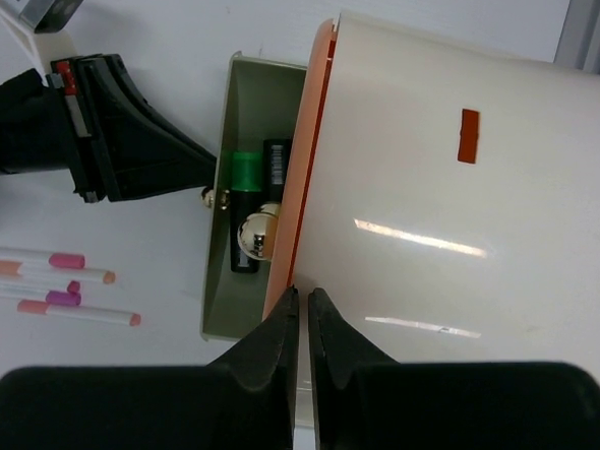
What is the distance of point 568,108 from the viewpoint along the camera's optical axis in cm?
16.8

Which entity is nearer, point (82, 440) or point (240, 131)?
point (82, 440)

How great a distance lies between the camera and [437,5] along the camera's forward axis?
361 millimetres

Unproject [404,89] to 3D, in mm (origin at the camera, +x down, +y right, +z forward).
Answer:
(-55, 42, 163)

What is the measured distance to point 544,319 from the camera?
0.16 meters

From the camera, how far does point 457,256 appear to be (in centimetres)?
15.9

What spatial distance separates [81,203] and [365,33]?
33.5 cm

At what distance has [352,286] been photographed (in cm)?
15.6

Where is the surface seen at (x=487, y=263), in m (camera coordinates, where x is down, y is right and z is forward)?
(0.016, 0.077, 0.160)

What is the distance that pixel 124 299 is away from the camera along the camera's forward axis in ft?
1.35

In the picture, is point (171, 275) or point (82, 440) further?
point (171, 275)

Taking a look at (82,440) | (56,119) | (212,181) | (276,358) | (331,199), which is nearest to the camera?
(82,440)

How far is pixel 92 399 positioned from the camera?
32 mm

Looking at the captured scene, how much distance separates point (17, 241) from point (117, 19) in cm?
23.6

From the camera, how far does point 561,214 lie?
163 millimetres

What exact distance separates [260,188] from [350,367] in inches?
10.59

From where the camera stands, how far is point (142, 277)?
407mm

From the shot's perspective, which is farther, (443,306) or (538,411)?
(443,306)

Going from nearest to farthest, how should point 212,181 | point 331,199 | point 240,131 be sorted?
point 331,199, point 212,181, point 240,131

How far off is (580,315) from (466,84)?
4.25 inches

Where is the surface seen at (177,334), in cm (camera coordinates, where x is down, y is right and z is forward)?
(11.5, -12.8, 41.6)

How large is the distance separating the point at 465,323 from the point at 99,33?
0.39 m

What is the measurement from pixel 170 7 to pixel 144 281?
0.26 m
